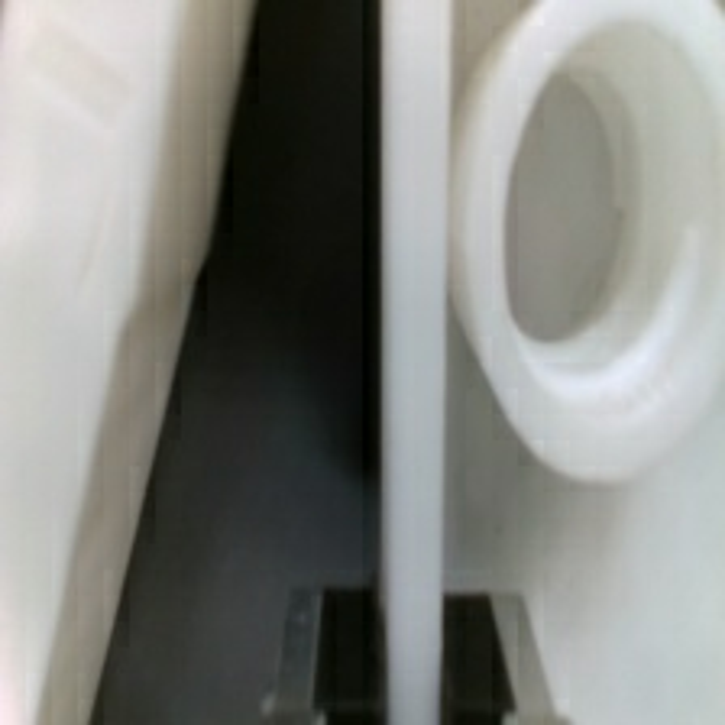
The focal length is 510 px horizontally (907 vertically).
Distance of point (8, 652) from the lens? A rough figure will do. about 79 millimeters
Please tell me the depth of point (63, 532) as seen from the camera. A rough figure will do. about 77 millimeters
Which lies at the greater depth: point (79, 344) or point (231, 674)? point (231, 674)
